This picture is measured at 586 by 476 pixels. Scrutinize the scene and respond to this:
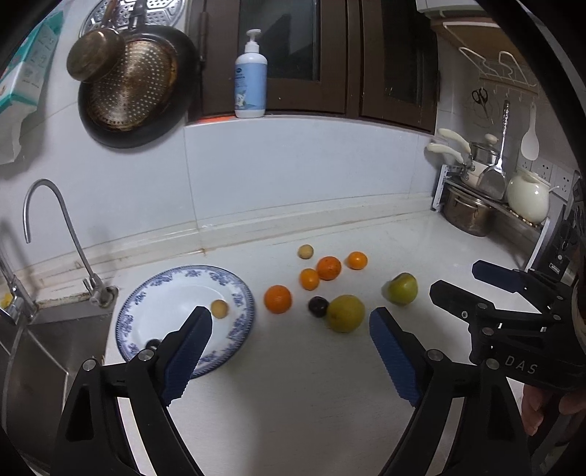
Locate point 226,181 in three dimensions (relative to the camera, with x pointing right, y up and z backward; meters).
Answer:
(-0.120, 0.125, -0.396)

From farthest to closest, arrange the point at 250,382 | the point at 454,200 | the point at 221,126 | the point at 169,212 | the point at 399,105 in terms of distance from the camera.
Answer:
the point at 454,200 > the point at 399,105 > the point at 169,212 > the point at 221,126 > the point at 250,382

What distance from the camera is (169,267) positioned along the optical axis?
38.8cm

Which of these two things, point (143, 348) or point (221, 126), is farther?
point (221, 126)

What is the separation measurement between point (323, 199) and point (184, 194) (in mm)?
296

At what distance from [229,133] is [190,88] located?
0.369 ft

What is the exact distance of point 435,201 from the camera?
622 mm

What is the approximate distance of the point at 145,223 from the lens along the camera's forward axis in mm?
369

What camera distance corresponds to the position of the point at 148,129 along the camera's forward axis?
0.881 ft

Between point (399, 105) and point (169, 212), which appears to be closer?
point (169, 212)

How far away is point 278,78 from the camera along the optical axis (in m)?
0.38

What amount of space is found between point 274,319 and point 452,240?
51.5cm

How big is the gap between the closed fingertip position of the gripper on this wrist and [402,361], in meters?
0.07

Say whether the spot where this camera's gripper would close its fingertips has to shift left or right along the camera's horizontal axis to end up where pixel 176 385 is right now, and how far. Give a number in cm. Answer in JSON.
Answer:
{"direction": "left", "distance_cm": 4.3}

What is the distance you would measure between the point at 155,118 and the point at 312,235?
386 mm

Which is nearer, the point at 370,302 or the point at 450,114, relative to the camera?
the point at 370,302

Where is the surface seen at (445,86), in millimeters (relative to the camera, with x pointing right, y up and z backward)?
(517, 539, -470)

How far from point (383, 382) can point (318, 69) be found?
595 millimetres

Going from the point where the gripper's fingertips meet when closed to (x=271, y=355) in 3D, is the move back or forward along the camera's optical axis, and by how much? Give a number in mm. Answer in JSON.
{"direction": "forward", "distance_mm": 120}

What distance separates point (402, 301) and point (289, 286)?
0.18 m

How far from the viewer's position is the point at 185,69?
0.23 meters

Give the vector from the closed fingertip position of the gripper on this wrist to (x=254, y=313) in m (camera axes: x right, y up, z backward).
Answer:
(-0.051, -0.058, -0.177)

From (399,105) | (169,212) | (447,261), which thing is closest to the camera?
(169,212)

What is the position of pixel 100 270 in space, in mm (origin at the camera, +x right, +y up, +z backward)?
(-403, -47, -351)

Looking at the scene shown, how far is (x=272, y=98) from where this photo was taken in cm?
39.8

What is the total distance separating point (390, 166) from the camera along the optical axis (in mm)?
520

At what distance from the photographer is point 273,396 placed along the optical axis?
20.5 cm
